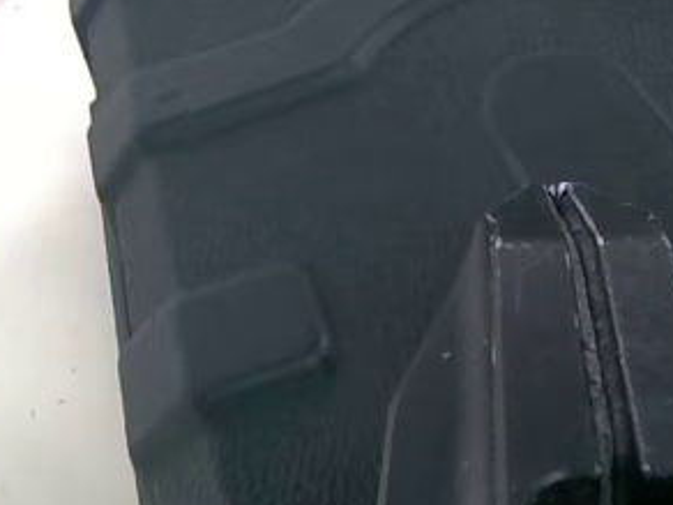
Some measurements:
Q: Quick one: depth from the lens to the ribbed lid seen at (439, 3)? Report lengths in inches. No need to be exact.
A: 6 inches
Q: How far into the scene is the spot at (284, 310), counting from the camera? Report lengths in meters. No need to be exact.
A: 0.12 meters
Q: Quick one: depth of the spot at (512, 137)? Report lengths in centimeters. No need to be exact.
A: 13 centimeters
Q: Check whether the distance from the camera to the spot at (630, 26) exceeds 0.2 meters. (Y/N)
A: N
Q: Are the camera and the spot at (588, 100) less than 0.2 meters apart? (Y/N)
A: Y
